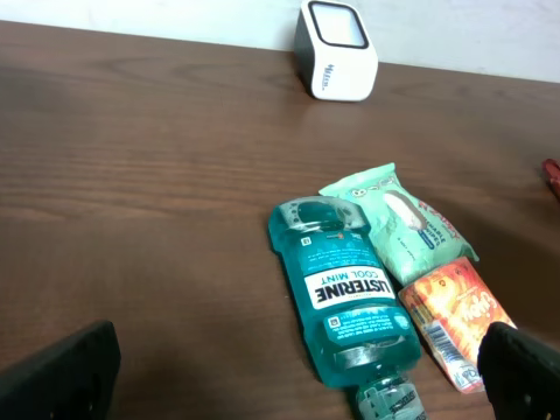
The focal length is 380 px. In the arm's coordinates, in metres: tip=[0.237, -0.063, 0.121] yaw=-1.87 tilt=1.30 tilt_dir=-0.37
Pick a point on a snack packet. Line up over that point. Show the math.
Snack packet: pixel (453, 307)
Going straight down, the gripper lands: below the picture
Offset right in the picture: about 0.122 m
Offset up in the picture: about 0.087 m
Picture right, in the arm's axes = (cos(yaw), sin(yaw)) = (cos(-1.87), sin(-1.87)) = (-0.295, -0.956)
Picture up, in the arm's axes = (-sin(yaw), cos(yaw)) = (0.956, -0.295)
Move = offset right * picture right + offset up * picture up = 0.122 * (-0.295, -0.956) + 0.087 * (0.956, -0.295) = (0.047, -0.142) m
New position = tip + move = (0.237, -0.063) + (0.047, -0.142) = (0.284, -0.205) m
Length of the move = sqrt(0.047^2 + (-0.142)^2) = 0.150 m
Lined up already (within 0.02 m)? 0.150 >= 0.02, so no
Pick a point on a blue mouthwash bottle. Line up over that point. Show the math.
Blue mouthwash bottle: pixel (359, 333)
Going straight down, the gripper lands: below the picture
Offset right in the picture: about 0.058 m
Offset up in the picture: about 0.063 m
Picture right, in the arm's axes = (cos(yaw), sin(yaw)) = (cos(-1.87), sin(-1.87)) = (-0.295, -0.956)
Picture up, in the arm's axes = (-sin(yaw), cos(yaw)) = (0.956, -0.295)
Move = offset right * picture right + offset up * picture up = 0.058 * (-0.295, -0.956) + 0.063 * (0.956, -0.295) = (0.043, -0.074) m
New position = tip + move = (0.237, -0.063) + (0.043, -0.074) = (0.280, -0.137) m
Length of the move = sqrt(0.043^2 + (-0.074)^2) = 0.086 m
Lined up already (within 0.02 m)? 0.086 >= 0.02, so no
